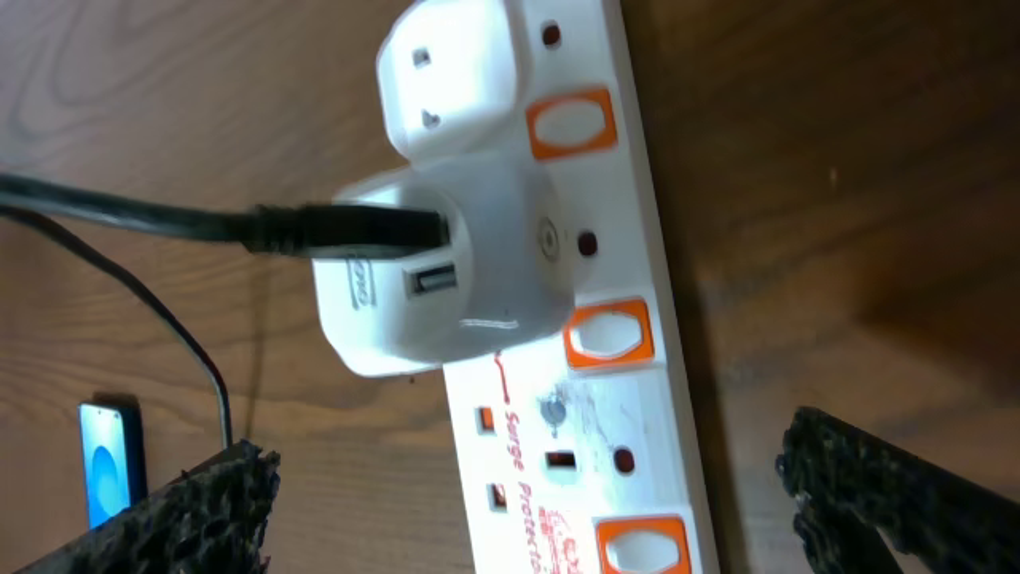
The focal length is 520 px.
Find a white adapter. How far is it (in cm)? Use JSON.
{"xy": [419, 311], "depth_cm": 11.8}
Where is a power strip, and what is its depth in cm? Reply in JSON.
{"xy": [585, 503], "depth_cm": 13.5}
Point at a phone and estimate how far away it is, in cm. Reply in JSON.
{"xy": [112, 423], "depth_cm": 32.8}
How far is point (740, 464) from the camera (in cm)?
13.9
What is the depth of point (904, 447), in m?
0.120
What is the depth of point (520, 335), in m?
0.117
